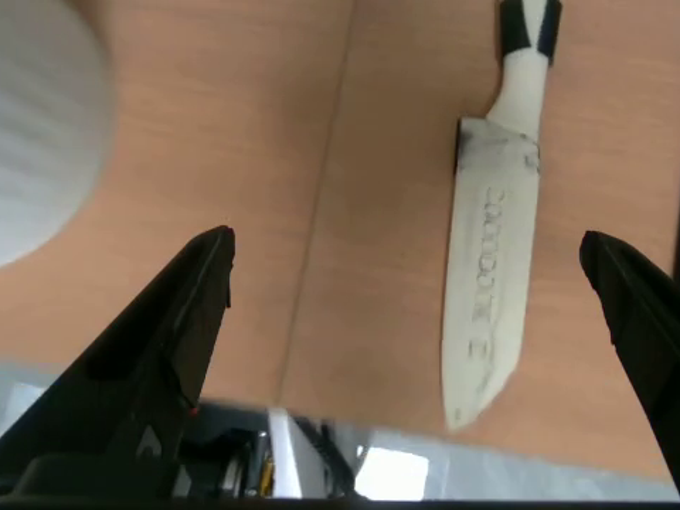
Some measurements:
Which of these two is further from the camera: the spot at pixel (x=456, y=250), the spot at pixel (x=203, y=50)?
The spot at pixel (x=203, y=50)
At what distance from the camera does the spot at pixel (x=632, y=220) appear? Measure in centimetres.
25.1 centimetres
Checking: how far is the spot at pixel (x=298, y=335) from my camera right now? Measure in centimetres.
25.5 centimetres
20 centimetres — is the spot at pixel (x=149, y=114) closer than that to the camera?
No
How far does the camera sit from the spot at pixel (x=360, y=420)? Measure in centimetres.
24.6 centimetres
Quick one: depth of the spot at pixel (x=309, y=380)? Measure in centimetres.
25.1 centimetres
